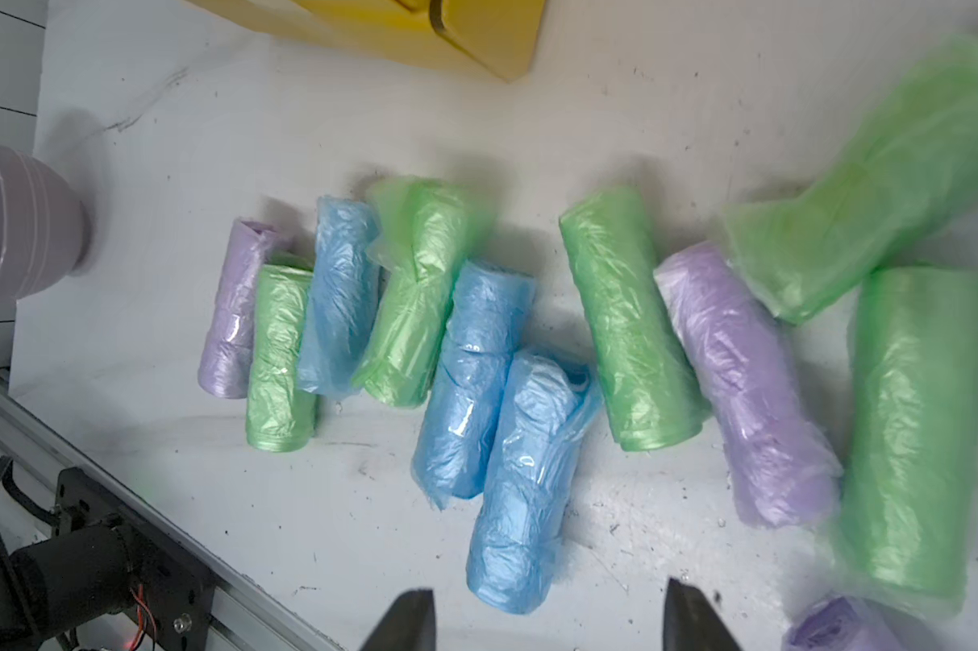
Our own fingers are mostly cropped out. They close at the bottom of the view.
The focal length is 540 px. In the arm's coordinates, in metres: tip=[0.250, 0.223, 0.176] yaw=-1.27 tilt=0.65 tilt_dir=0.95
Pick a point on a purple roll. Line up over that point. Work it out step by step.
Purple roll: at (783, 462)
Spot straight below the gripper: (702, 446)
Error right in the image ≈ 0.034 m
Error up in the image ≈ 0.004 m
Image right, in the arm's axes = (cos(yaw), sin(yaw)) = (cos(-1.27), sin(-1.27)) = (0.296, -0.955)
Image up, in the arm's axes = (-sin(yaw), cos(yaw)) = (0.955, 0.296)
Move = error right × image right + error up × image up = 0.034 × (0.296, -0.955) + 0.004 × (0.955, 0.296) = (0.014, -0.031) m
Goal = tip + move = (0.250, 0.223) + (0.014, -0.031) = (0.264, 0.192) m
Distance to move = √(0.014² + (-0.031)²) = 0.034 m
Lined up already (within 0.02 m)? 0.034 ≥ 0.02, so no
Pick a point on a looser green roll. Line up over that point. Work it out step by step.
Looser green roll: at (659, 408)
Spot straight below the gripper: (702, 446)
Error right in the image ≈ -0.012 m
Error up in the image ≈ 0.019 m
Image right, in the arm's axes = (cos(yaw), sin(yaw)) = (cos(-1.27), sin(-1.27)) = (0.296, -0.955)
Image up, in the arm's axes = (-sin(yaw), cos(yaw)) = (0.955, 0.296)
Move = error right × image right + error up × image up = -0.012 × (0.296, -0.955) + 0.019 × (0.955, 0.296) = (0.015, 0.017) m
Goal = tip + move = (0.250, 0.223) + (0.015, 0.017) = (0.265, 0.240) m
Distance to move = √(0.015² + 0.017²) = 0.023 m
Lined up already (within 0.02 m)? 0.023 ≥ 0.02, so no
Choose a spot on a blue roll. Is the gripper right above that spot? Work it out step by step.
Blue roll: at (551, 405)
Spot straight below the gripper: (702, 446)
Error right in the image ≈ -0.060 m
Error up in the image ≈ 0.017 m
Image right, in the arm's axes = (cos(yaw), sin(yaw)) = (cos(-1.27), sin(-1.27)) = (0.296, -0.955)
Image up, in the arm's axes = (-sin(yaw), cos(yaw)) = (0.955, 0.296)
Move = error right × image right + error up × image up = -0.060 × (0.296, -0.955) + 0.017 × (0.955, 0.296) = (-0.002, 0.062) m
Goal = tip + move = (0.250, 0.223) + (-0.002, 0.062) = (0.248, 0.285) m
Distance to move = √((-0.002)² + 0.062²) = 0.062 m
Lined up (within 0.02 m)? 0.062 ≥ 0.02, so no
